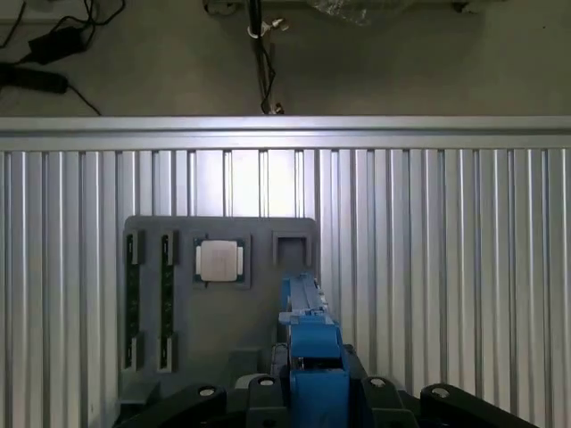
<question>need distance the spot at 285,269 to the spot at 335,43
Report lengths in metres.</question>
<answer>1.106 m.</answer>
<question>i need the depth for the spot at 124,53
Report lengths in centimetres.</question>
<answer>123.2 cm.</answer>
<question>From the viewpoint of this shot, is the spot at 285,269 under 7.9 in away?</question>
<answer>No.</answer>
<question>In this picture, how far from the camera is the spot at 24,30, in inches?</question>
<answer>47.7 in.</answer>
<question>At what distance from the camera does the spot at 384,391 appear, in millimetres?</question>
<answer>97 mm.</answer>
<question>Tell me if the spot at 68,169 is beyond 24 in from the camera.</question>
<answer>No.</answer>
